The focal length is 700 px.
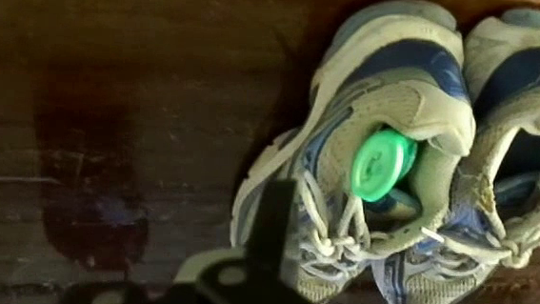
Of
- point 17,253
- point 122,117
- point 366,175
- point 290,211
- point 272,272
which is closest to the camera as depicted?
point 272,272

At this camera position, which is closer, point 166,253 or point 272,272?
point 272,272

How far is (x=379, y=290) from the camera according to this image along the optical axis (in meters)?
0.581

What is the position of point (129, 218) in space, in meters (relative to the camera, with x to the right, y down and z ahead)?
(-0.104, 0.050, 0.546)

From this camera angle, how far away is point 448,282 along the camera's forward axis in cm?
54.0

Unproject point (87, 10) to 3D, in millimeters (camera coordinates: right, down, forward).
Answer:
(-110, -87, 438)

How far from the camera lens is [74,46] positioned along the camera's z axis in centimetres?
45.3

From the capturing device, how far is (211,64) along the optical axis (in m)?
0.466

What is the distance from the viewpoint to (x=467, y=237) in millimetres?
474

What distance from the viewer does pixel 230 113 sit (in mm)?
491

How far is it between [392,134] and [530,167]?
15.2cm

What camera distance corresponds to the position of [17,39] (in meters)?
0.448

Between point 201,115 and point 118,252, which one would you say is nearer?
point 201,115

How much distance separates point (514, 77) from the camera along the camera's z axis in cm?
41.7

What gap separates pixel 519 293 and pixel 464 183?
26.4cm

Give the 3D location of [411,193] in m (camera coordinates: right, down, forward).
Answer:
(0.094, 0.028, 0.457)

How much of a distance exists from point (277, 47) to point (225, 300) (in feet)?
1.184

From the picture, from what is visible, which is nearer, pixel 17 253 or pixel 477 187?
pixel 477 187

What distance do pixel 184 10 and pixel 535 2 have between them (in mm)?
235

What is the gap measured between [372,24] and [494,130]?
0.331 feet

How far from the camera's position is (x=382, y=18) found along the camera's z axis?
421mm

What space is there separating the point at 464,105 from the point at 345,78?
78 millimetres

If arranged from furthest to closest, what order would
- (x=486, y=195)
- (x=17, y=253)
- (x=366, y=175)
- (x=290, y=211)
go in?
(x=17, y=253), (x=486, y=195), (x=366, y=175), (x=290, y=211)
